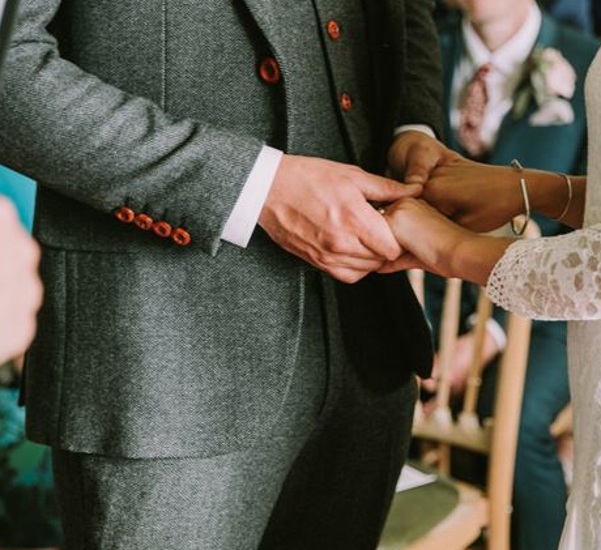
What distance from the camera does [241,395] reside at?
4.53ft

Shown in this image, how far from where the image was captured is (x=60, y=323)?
1.36m

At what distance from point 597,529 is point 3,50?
919 millimetres

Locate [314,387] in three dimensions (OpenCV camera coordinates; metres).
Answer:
(0.02, 0.14, 1.45)

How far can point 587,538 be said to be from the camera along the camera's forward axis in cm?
136

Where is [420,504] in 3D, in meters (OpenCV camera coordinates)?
(0.24, 0.46, 2.29)

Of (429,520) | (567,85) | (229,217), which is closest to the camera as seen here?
(229,217)

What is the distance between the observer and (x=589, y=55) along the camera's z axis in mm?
3272

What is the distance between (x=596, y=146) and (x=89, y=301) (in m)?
0.62

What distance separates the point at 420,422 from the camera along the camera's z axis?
2538 millimetres

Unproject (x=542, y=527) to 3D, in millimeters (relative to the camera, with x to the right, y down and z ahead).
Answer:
(588, 610, 2805)

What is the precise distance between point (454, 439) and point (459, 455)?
0.95m

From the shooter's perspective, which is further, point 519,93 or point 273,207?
point 519,93

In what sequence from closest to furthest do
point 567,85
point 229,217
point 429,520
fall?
point 229,217
point 429,520
point 567,85

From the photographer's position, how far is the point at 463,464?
336cm

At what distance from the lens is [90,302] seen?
134 centimetres

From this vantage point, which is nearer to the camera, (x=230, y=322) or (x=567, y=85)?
(x=230, y=322)

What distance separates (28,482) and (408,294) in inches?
44.3

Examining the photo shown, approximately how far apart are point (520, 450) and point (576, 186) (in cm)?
141

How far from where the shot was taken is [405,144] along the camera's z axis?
1.52 metres

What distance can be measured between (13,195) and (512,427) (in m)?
1.12

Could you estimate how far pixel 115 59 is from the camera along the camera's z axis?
4.26 ft

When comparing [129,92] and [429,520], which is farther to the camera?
[429,520]
